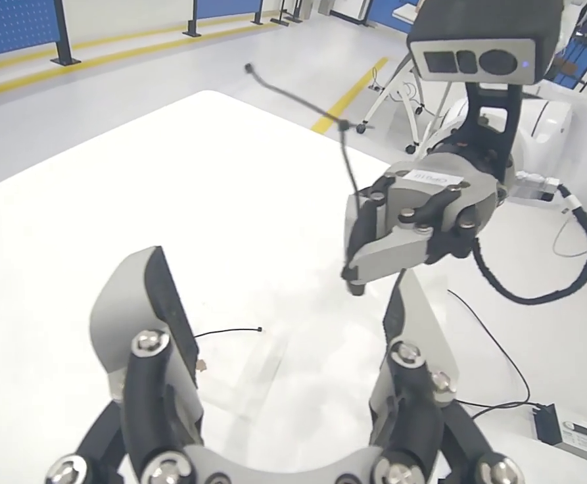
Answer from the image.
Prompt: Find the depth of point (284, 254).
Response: 0.420 m.

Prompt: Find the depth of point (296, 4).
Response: 4.268 m.

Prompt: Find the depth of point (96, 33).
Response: 2.217 m.

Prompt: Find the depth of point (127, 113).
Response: 1.825 m.

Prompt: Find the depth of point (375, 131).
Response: 2.403 m.

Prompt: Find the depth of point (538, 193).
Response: 0.251 m.

